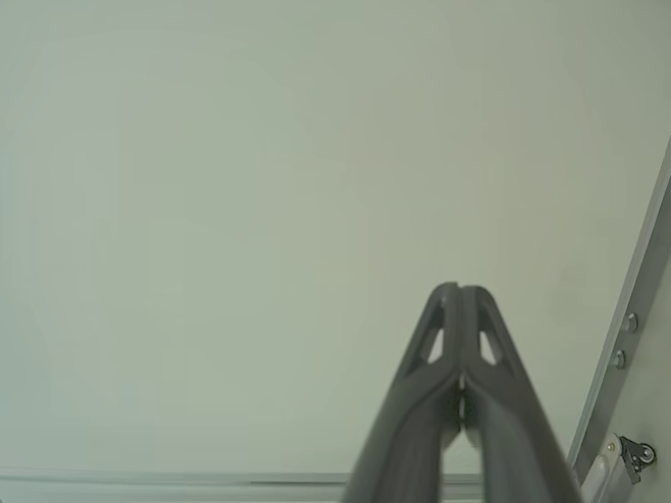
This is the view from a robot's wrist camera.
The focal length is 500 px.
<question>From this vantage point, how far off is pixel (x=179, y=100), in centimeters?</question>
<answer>56.0</answer>
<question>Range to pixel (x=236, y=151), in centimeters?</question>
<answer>58.3</answer>
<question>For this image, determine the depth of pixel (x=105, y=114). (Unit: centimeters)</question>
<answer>57.8</answer>
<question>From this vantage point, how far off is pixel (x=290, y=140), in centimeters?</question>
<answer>57.3</answer>
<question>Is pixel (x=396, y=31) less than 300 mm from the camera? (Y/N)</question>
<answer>N.</answer>
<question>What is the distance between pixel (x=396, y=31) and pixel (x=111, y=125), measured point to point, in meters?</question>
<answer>0.316</answer>
